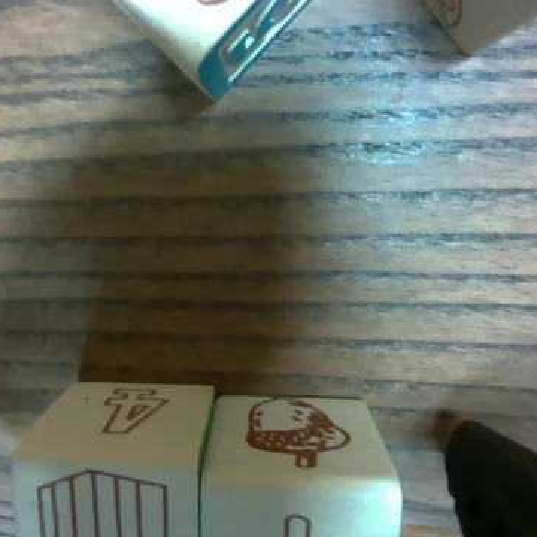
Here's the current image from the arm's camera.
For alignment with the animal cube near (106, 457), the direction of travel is left.
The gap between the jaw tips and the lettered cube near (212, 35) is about 7.2 centimetres.
